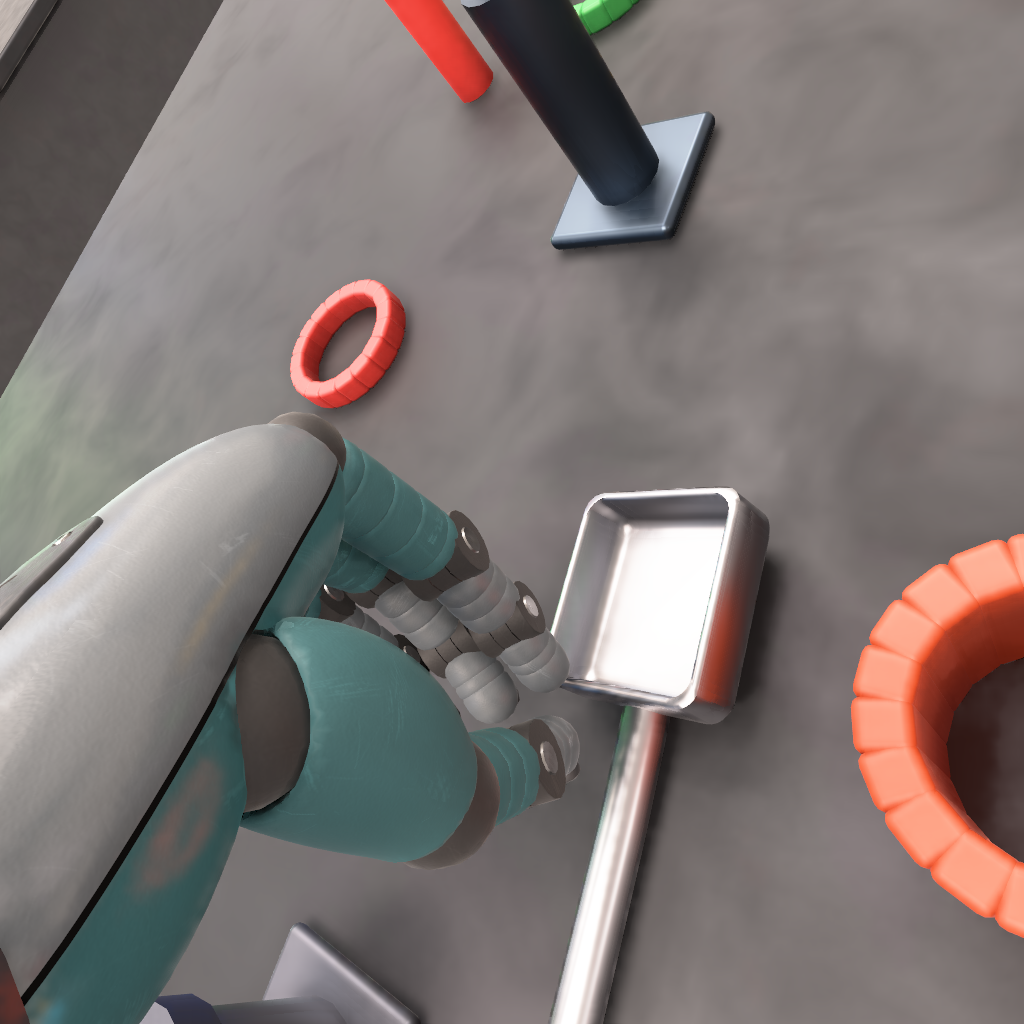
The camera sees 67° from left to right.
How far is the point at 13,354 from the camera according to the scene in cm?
208.4

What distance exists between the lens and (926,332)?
0.662ft

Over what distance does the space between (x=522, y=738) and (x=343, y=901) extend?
4.67 inches

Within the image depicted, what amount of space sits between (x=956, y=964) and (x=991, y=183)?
0.190 metres

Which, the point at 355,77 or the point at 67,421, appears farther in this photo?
the point at 67,421

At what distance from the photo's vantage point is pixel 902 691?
0.132 metres

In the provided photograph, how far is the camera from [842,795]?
0.560 feet

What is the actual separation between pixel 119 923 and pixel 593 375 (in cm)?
21.9

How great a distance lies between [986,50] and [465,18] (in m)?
0.282

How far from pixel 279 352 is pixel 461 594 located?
0.256 m

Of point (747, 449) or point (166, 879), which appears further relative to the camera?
point (747, 449)

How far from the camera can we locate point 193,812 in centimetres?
7.8

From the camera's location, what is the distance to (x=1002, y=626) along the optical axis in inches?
5.60

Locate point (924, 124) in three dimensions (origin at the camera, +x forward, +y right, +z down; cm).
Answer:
(22.7, 12.1, -11.4)

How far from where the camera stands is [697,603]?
0.198 meters

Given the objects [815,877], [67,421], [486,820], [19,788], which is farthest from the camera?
[67,421]

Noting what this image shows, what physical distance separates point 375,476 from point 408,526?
0.044 ft

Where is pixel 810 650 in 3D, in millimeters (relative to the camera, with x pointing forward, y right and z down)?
(187, 72, 33)

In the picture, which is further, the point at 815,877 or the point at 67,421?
the point at 67,421

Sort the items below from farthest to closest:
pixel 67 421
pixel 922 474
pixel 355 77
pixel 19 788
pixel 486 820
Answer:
pixel 67 421
pixel 355 77
pixel 922 474
pixel 486 820
pixel 19 788

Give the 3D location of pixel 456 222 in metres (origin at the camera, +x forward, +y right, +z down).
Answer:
(0.344, -0.025, -0.128)

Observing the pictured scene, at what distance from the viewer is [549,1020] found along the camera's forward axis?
178 millimetres

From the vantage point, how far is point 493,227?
1.072 feet
